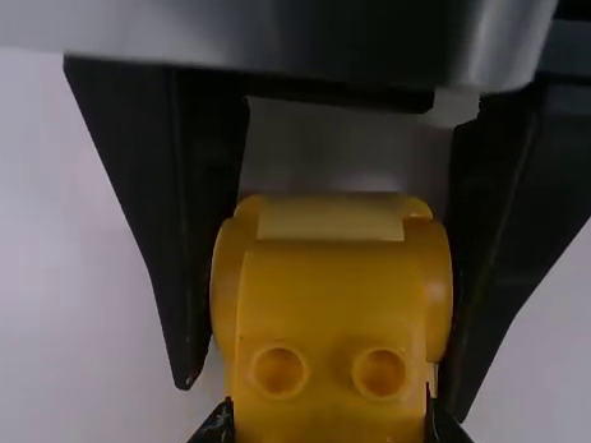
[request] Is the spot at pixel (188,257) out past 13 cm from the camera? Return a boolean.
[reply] False
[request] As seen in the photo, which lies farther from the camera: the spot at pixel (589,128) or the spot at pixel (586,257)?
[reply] The spot at pixel (586,257).
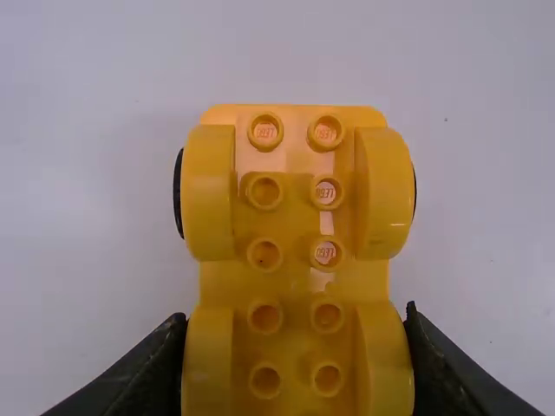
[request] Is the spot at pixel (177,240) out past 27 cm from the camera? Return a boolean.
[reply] False
